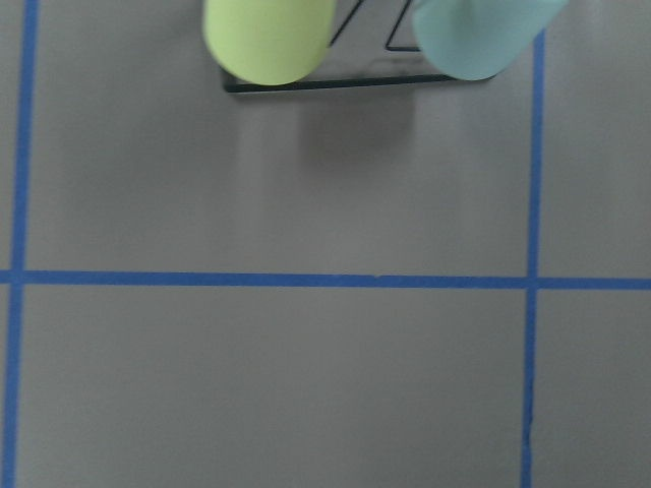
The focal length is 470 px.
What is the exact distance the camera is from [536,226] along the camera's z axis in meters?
0.395

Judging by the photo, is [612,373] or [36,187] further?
[612,373]

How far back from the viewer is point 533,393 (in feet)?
1.298

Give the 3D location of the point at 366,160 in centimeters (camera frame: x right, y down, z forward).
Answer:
(3.3, -6.9, 37.7)

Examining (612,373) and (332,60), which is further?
(612,373)

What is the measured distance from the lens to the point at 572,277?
1.309 ft

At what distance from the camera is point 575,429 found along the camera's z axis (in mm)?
399

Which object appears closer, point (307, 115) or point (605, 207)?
point (307, 115)

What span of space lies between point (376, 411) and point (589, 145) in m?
0.285

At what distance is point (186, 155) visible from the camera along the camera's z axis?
14.15 inches

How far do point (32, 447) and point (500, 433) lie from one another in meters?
0.365

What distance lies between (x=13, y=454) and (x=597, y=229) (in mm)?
494

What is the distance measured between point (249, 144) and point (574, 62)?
283mm

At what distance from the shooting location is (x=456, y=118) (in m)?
0.386

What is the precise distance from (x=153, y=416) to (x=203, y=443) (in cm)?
4.4

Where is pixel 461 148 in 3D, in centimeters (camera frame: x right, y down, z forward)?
(11.1, -8.0, 38.7)

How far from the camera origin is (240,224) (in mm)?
364

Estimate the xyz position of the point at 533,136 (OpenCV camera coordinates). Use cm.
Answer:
(17.4, -9.2, 39.5)

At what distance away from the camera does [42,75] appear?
1.137 feet

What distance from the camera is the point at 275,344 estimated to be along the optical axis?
1.206 ft

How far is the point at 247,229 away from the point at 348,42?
0.169 meters
